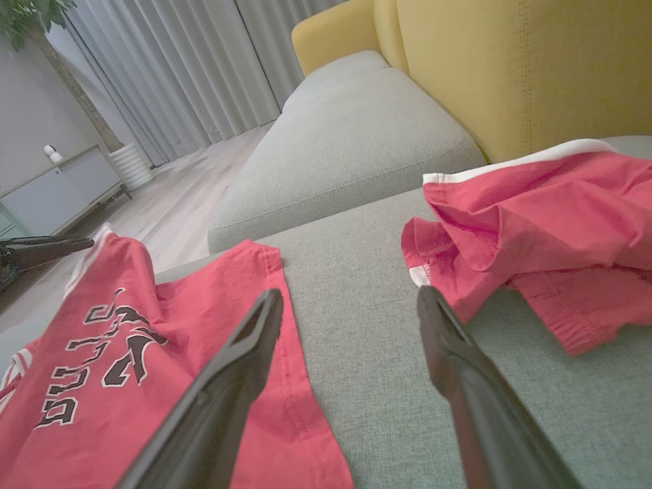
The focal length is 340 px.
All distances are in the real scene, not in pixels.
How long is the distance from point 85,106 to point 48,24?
2.055 ft

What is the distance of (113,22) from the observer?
3296mm

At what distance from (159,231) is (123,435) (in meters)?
1.903

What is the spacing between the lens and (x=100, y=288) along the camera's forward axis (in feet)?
1.244

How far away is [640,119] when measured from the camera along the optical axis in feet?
1.407

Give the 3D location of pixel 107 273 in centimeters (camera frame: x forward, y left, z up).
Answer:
(39.1, 24.8, -3.3)

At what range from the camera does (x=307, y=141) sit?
31.12 inches

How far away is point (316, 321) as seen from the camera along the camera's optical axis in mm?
257

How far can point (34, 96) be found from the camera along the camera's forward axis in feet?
9.303

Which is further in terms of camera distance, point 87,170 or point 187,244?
point 87,170

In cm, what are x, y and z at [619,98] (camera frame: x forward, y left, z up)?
(42.1, -38.5, 19.3)

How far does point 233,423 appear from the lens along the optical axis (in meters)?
0.069

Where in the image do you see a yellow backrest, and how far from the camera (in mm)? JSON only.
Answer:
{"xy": [555, 62], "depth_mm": 421}

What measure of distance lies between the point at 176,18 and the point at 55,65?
1110mm

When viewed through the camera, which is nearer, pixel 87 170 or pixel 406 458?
pixel 406 458

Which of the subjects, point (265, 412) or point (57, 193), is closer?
point (265, 412)

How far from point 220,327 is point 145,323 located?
0.075m

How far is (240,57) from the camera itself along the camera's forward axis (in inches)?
134.53
